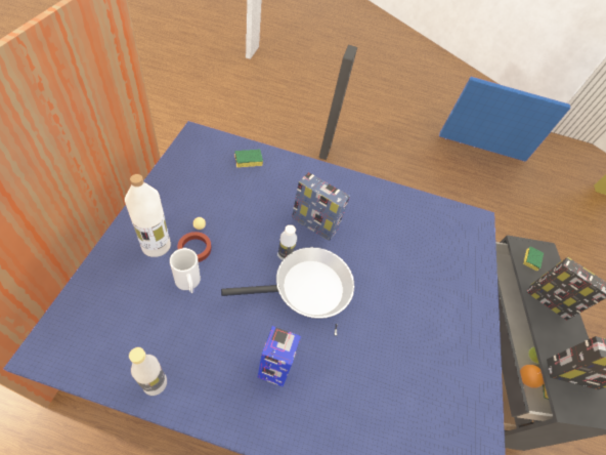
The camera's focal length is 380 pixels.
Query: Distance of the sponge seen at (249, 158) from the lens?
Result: 147.0 centimeters
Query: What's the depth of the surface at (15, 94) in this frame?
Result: 95.9 centimeters
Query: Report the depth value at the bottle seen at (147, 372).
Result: 85.2 centimeters
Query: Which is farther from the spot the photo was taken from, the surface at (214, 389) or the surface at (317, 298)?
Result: the surface at (317, 298)
